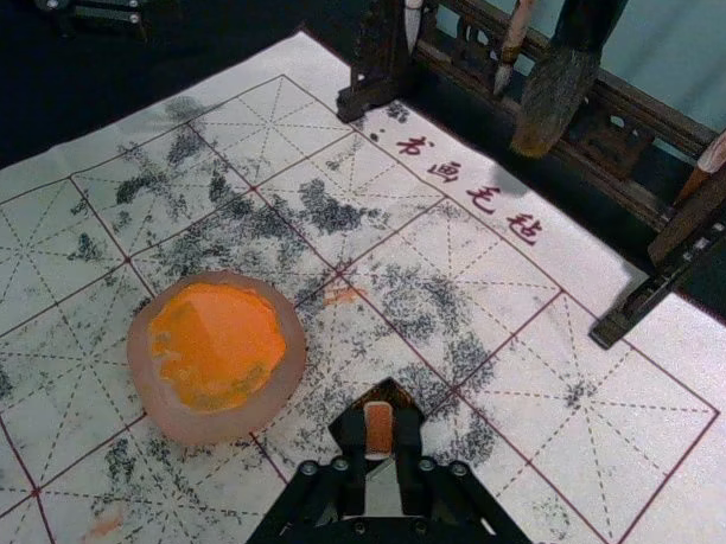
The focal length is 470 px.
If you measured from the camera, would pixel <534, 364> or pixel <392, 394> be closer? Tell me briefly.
Pixel <392, 394> is closer.
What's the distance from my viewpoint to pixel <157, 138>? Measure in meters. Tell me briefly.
Looks like 0.369 m.
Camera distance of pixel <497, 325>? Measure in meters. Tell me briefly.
I'd say 0.276 m.
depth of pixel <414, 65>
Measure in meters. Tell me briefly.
Somewhere near 0.362 m.
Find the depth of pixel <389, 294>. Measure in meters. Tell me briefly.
Around 0.287 m.
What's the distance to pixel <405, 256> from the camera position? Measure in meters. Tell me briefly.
Its depth is about 0.303 m.
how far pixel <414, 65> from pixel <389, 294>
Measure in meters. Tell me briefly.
I'd say 0.191 m.
